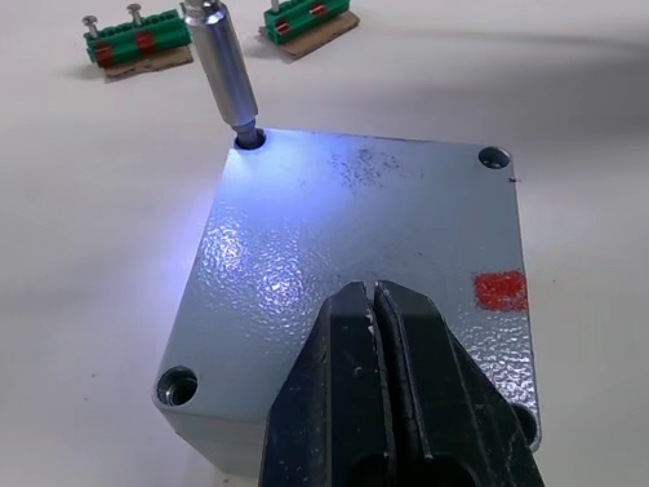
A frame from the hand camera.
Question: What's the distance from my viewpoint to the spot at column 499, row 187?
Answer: About 12.3 cm from the camera.

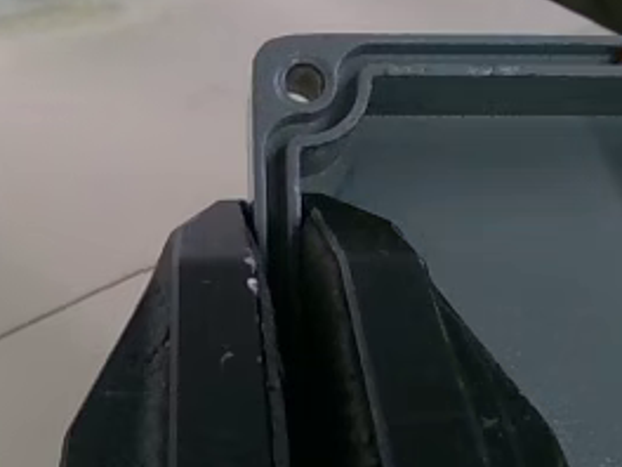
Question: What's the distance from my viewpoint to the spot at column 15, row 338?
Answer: About 24.8 cm from the camera.

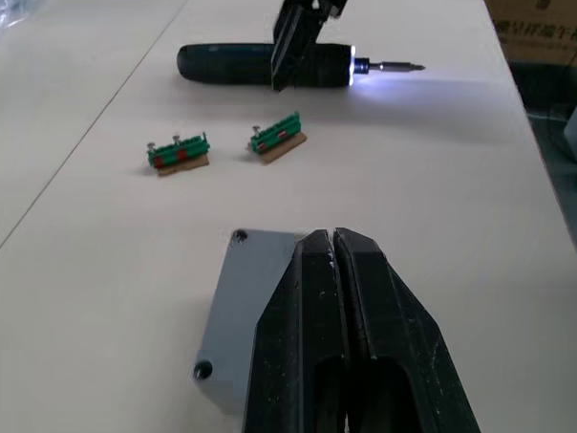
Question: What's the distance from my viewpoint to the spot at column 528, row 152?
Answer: About 30.2 cm from the camera.

